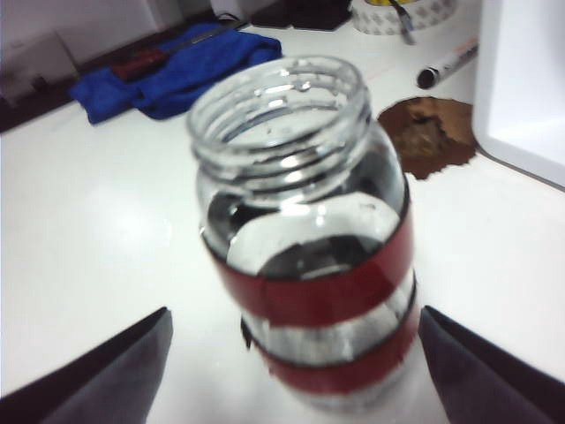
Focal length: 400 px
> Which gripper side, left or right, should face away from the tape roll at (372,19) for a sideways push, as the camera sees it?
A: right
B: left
B
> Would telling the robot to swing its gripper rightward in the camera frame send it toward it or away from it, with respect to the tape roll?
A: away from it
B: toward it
B
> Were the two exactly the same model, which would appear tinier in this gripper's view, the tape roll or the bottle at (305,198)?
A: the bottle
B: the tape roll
B
